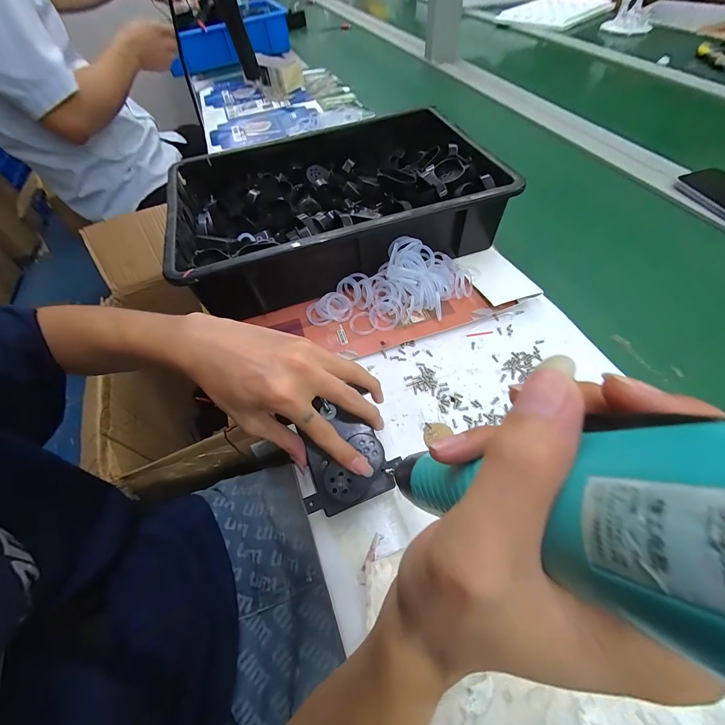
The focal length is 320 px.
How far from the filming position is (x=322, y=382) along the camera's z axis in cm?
22.6

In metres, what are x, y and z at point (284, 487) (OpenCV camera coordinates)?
(-0.114, 0.182, 0.470)

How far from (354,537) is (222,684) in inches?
10.26

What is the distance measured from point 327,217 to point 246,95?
0.77 metres

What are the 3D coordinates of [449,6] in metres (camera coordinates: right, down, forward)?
(0.229, -0.936, 0.846)

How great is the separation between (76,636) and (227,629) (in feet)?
0.55

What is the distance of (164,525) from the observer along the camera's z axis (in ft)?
1.26

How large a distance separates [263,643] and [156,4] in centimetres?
163.3

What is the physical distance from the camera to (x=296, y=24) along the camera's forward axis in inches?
50.41

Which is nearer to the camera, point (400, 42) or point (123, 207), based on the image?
point (123, 207)

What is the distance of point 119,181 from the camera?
0.78m

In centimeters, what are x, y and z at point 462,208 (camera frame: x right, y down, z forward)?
(11.1, -17.2, 35.8)

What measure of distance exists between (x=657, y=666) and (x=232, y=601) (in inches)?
18.29

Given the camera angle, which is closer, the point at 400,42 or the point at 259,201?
the point at 259,201

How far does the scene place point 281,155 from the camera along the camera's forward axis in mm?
483

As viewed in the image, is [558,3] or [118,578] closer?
[118,578]

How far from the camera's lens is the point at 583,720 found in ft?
0.65

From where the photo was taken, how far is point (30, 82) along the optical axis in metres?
0.56

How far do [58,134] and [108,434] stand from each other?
2.013 feet

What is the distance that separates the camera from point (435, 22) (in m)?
0.87

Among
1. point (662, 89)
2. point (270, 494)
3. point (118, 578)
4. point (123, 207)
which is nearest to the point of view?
point (118, 578)

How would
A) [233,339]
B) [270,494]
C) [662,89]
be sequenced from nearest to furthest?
1. [233,339]
2. [270,494]
3. [662,89]

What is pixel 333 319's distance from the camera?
1.270 feet
